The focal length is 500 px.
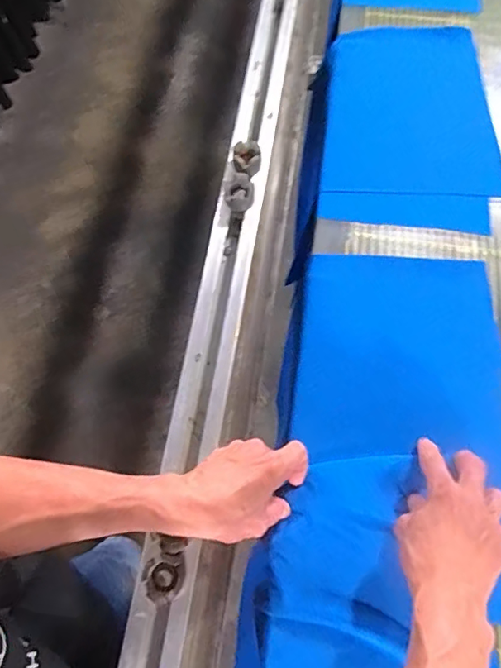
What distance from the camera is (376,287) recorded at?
59.1 centimetres

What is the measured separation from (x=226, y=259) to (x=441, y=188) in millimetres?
286

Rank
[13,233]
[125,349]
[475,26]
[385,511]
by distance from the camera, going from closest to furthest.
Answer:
[385,511]
[475,26]
[125,349]
[13,233]

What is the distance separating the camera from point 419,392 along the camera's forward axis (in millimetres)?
571

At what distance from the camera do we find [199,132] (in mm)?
1504

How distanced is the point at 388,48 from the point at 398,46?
0.01 m

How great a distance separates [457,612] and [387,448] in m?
0.19

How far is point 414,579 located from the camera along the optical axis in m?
0.41

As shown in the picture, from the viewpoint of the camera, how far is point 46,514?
0.38 m

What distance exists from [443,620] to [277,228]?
409 millimetres

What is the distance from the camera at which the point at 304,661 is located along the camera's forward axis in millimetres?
483

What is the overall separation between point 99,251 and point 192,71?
0.69 meters

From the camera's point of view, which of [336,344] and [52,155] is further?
[52,155]

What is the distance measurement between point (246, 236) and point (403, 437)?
10.88 inches

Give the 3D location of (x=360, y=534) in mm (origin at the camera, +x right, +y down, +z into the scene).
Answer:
(102, 184, 511)

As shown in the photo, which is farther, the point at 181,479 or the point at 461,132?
the point at 461,132

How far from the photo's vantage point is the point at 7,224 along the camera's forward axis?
155.7cm

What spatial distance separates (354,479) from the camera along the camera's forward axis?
52.1 centimetres

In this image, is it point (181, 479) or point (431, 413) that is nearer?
point (181, 479)

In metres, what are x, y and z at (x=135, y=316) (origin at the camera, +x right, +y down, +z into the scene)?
(-0.320, -0.056, 1.382)

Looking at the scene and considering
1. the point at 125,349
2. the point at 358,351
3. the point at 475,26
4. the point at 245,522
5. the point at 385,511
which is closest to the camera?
the point at 245,522

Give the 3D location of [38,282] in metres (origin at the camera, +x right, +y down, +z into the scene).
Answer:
(-0.611, -0.154, 1.413)

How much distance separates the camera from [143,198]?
58.91 inches
